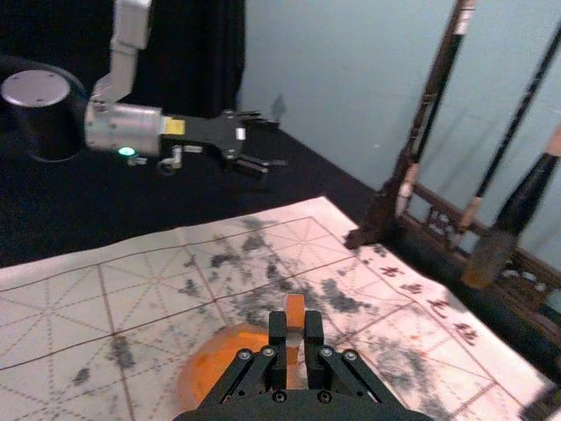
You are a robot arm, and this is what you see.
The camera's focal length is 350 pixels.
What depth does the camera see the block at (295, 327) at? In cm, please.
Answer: 14.9
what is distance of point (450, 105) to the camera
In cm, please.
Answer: 48.3
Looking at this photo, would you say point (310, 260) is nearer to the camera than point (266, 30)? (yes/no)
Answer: yes
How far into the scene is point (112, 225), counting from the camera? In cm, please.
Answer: 44.6
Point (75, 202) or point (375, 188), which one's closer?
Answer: point (75, 202)
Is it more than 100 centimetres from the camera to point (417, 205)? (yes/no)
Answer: no
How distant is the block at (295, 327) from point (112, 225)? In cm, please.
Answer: 37.2
